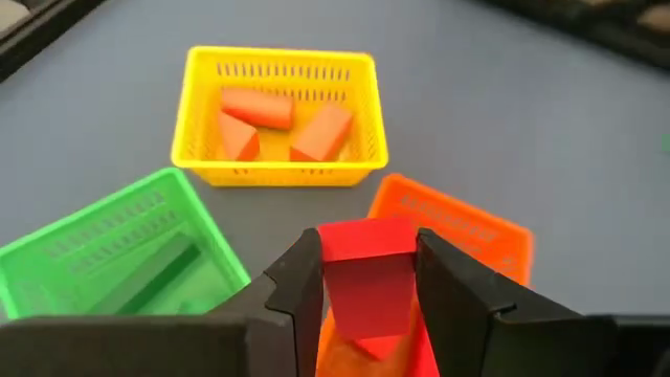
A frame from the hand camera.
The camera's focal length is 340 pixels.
(1) When the red tray at (461, 233) is moved to the yellow tray at (277, 165), does it go right or left in the photo?
Solution: Left
(2) Alignment check: must the green tray at (62, 261) move left or right in the picture to be in line with the fixed gripper?
Solution: Right
(3) From where the camera sits, is the red block at (364, 243) farther or closer than the red tray at (461, 233)?
Solution: Closer
(4) Would carrying the green tray at (62, 261) to the red block at (364, 243) move it farther from the camera or closer to the camera?
Solution: Closer
